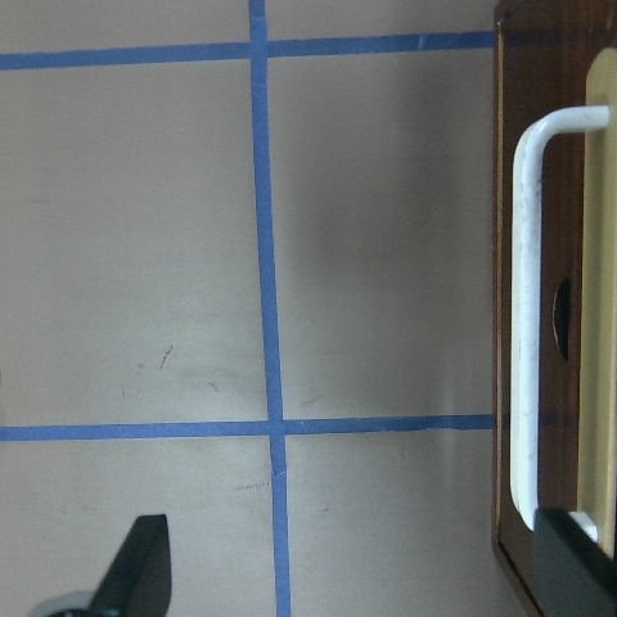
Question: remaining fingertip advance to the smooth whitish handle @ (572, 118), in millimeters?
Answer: 66 millimeters

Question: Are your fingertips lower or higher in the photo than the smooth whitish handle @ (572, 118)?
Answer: lower

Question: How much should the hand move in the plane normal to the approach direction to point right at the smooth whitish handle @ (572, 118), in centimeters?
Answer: 8.4 centimeters to the right; 11.9 centimeters up

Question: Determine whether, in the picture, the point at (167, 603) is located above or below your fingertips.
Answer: below

